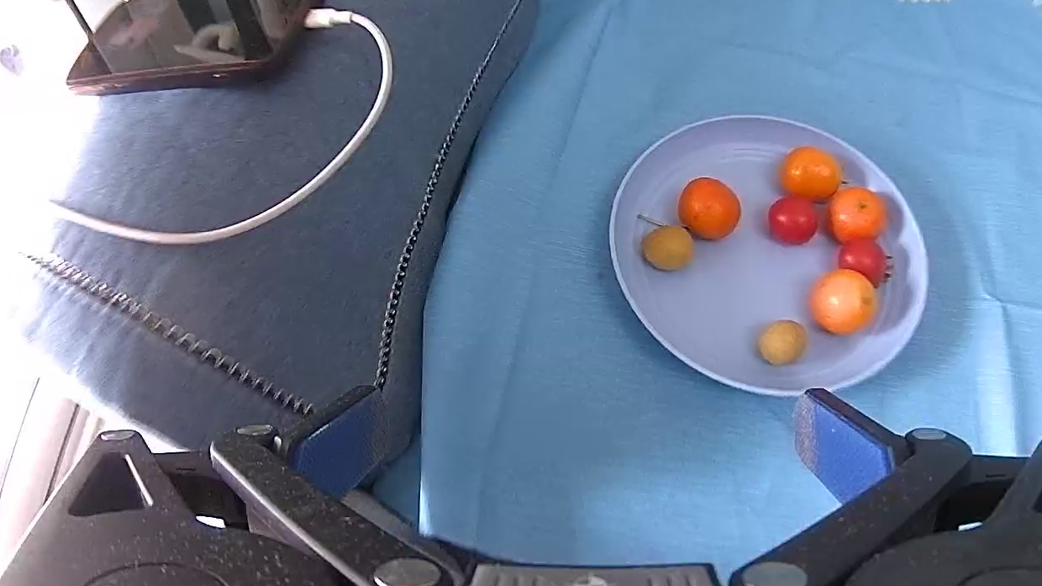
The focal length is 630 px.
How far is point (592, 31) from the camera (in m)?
0.471
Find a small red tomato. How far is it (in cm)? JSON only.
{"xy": [862, 255], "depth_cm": 34.3}
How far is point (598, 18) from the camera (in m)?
0.479
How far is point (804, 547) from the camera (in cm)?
6.2
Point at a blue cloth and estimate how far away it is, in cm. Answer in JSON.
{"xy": [568, 441], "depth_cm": 31.1}
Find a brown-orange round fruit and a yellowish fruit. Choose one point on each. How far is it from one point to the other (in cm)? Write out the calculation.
Brown-orange round fruit: pixel (707, 206), depth ≈ 35.7 cm
Yellowish fruit: pixel (665, 247), depth ≈ 35.1 cm
Offset in the image plane ≈ 3.5 cm
Depth offset = 35.7 − 35.1 = 0.6 cm
Total distance = √(offset in the image plane² + depth offset²) = √(3.5² + 0.6²) = 3.6 cm
